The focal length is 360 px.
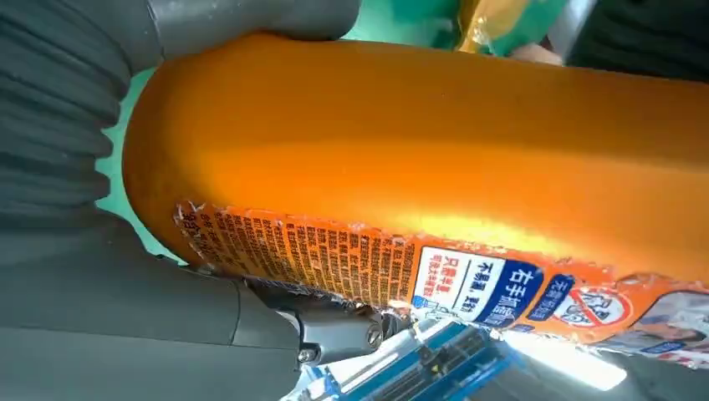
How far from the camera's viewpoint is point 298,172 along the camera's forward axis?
0.267 feet

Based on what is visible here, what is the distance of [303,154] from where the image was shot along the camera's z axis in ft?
0.261

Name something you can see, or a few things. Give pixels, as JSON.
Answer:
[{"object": "printed label", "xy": [467, 280]}]
